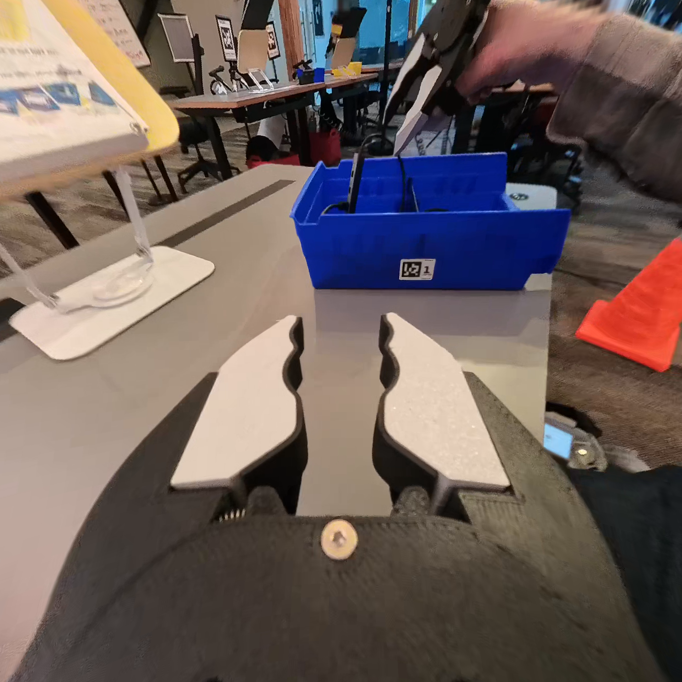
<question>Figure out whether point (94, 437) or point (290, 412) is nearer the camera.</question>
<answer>Point (290, 412)</answer>
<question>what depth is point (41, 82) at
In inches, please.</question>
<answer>Approx. 11.5 inches</answer>
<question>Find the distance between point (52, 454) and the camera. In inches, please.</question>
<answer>Approx. 9.6 inches</answer>
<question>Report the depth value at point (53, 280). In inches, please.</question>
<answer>Approx. 17.6 inches</answer>
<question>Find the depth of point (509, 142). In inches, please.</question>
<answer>Approx. 84.7 inches</answer>
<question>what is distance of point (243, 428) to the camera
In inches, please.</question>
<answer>Approx. 2.9 inches</answer>
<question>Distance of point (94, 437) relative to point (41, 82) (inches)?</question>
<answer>Approx. 14.3 inches</answer>
